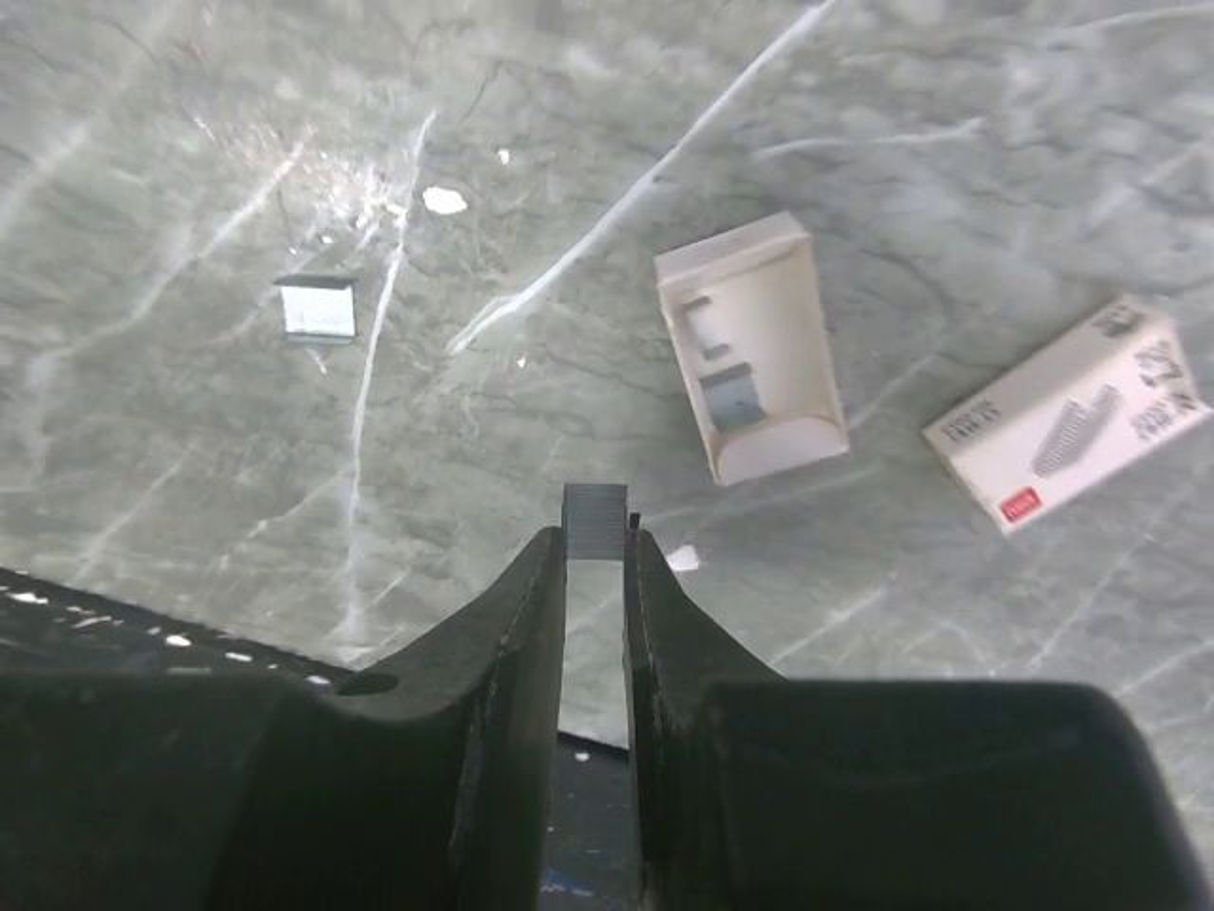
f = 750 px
1. How big is the small open white tray at (750, 350) along its longest side (centimeters)? Roughly is fine. Return JSON.
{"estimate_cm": 6}
2. Any idea how wide the small open white tray at (750, 350) is (centimeters)? Roughly is fine. Return JSON.
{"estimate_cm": 3}
3. What's the range from the camera to the white staple box at (1072, 420) (centimeters)? Roughly is fine. Return JSON.
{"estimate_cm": 16}
4. What's the range from the camera to the small open white tray at (750, 350) (centimeters)? Roughly is fine. Return JSON.
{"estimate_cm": 16}
